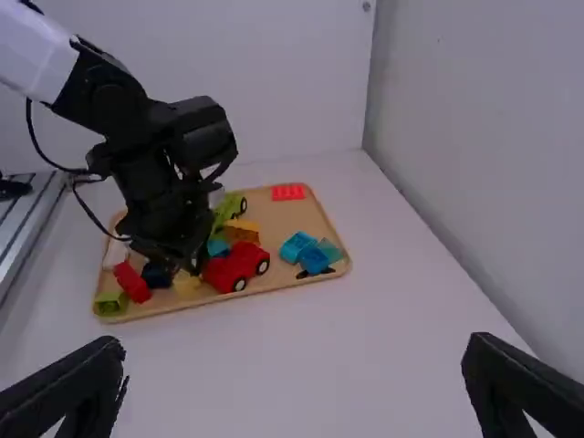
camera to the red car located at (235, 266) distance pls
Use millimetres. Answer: 520 millimeters.
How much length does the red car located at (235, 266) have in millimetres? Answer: 93 millimeters.
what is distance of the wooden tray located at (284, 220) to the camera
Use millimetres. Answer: 652 millimeters.
